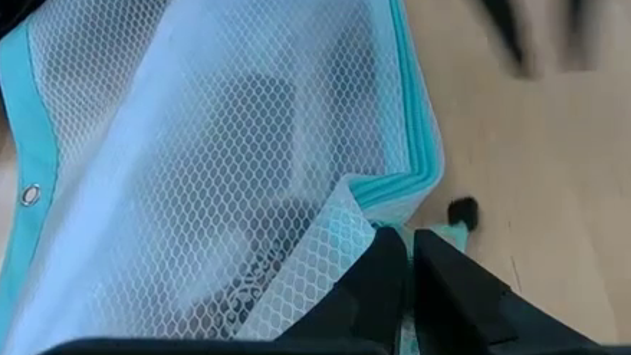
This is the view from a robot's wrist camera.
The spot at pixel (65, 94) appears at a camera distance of 0.26 metres.
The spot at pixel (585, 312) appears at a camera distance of 0.16 metres.
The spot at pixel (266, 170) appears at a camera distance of 0.20 metres.
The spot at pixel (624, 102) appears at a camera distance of 0.18 metres.
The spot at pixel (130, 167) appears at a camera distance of 0.21 metres.
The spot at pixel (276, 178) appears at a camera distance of 0.20 metres.
